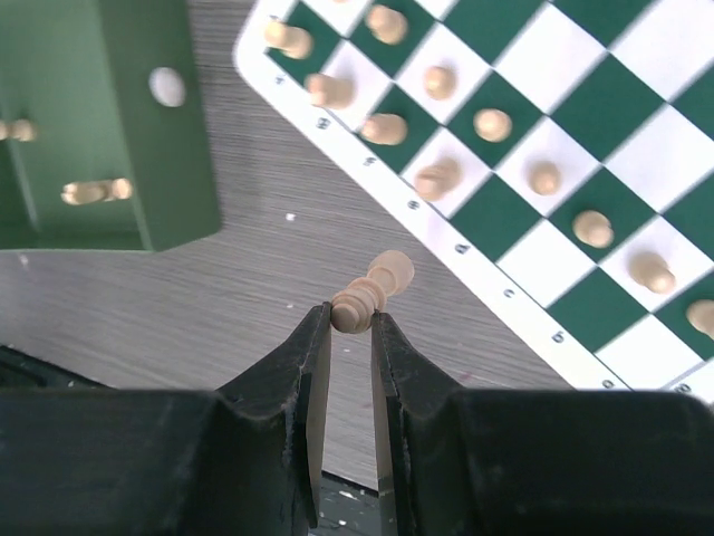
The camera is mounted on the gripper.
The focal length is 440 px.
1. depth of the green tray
12.1 inches
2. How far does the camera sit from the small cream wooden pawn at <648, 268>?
8.2 inches
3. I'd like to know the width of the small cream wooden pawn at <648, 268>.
0.7 inches
